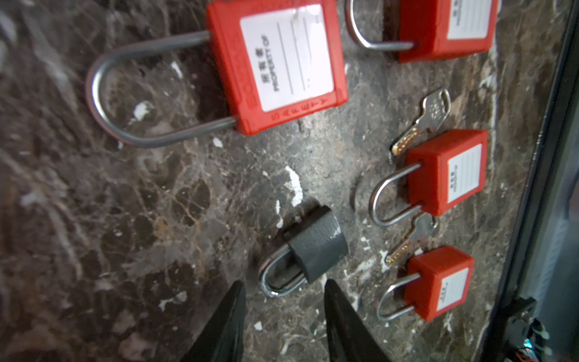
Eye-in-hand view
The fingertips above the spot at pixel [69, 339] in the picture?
yes
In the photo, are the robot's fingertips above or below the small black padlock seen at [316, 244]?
below
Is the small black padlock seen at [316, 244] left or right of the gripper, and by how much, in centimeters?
1.8 to the right
